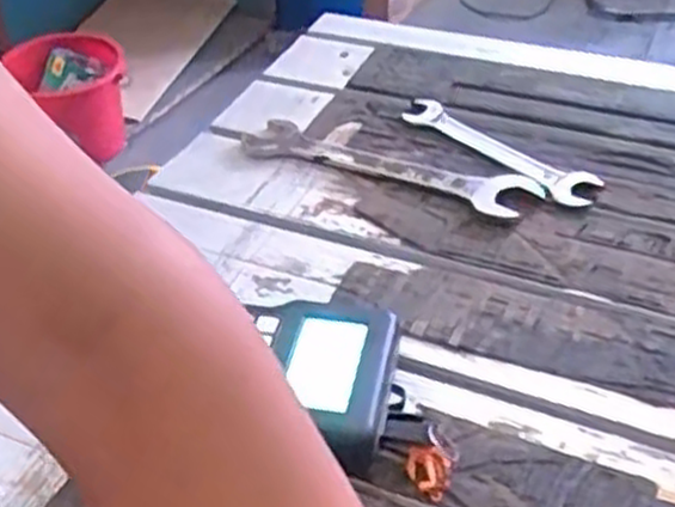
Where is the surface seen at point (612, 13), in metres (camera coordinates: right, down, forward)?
(0.827, -0.721, 2.724)

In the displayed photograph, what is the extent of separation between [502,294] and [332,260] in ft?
0.409

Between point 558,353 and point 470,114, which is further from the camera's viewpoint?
point 470,114

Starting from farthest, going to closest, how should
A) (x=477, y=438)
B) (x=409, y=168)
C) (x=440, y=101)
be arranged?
(x=440, y=101), (x=409, y=168), (x=477, y=438)

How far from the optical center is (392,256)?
2.151 ft

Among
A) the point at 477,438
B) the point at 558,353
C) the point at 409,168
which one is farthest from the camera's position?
the point at 409,168

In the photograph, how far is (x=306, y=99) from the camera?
85.0 cm

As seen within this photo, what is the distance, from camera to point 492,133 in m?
0.775

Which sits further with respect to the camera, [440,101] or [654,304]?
[440,101]

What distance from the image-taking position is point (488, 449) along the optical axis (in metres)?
0.516

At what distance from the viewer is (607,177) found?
715 mm

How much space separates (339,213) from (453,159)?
0.367 ft

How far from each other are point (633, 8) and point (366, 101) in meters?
2.094

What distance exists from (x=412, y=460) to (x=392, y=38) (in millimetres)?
550

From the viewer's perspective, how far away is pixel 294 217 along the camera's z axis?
70.4 centimetres

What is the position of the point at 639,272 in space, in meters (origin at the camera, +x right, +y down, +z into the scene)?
(0.210, 0.013, 0.631)

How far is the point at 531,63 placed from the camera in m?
0.889

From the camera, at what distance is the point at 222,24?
263.8cm

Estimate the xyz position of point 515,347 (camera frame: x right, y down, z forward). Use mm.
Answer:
(115, 60, 581)

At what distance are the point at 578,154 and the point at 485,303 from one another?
200 mm

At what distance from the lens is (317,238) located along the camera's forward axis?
0.676 metres

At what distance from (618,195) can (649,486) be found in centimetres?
26.6

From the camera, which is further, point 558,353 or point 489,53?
point 489,53
